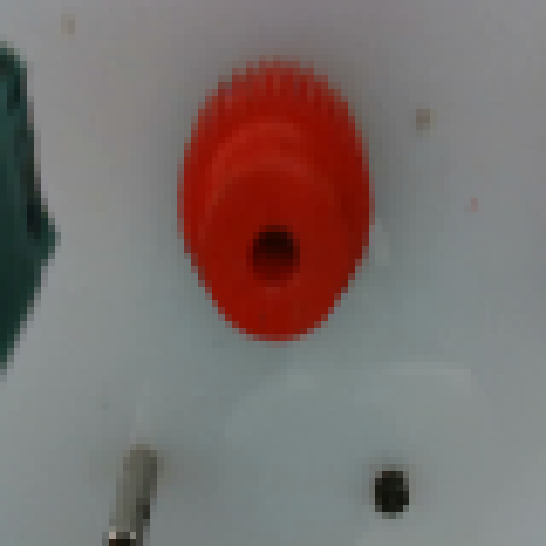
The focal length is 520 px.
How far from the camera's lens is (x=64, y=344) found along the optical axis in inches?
9.54

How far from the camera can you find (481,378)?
0.245 meters

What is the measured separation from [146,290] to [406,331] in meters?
0.121

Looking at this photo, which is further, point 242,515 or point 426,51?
point 242,515

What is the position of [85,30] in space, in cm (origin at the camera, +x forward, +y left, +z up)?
(19.0, 7.6, 9.7)

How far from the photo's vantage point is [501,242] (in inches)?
8.65

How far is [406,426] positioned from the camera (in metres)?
0.256

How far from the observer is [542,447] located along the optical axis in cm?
26.1

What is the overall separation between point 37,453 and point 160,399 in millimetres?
91

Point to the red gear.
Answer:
(269, 214)

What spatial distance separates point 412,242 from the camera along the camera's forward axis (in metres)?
0.221

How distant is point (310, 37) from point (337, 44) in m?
0.011

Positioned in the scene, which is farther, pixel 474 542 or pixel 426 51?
pixel 474 542

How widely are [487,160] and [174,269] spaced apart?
0.144 metres

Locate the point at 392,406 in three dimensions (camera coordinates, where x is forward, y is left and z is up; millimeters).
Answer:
(251, -60, -67)

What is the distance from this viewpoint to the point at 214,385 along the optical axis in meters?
0.248

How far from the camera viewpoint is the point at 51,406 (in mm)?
258

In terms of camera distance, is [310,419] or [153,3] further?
[310,419]
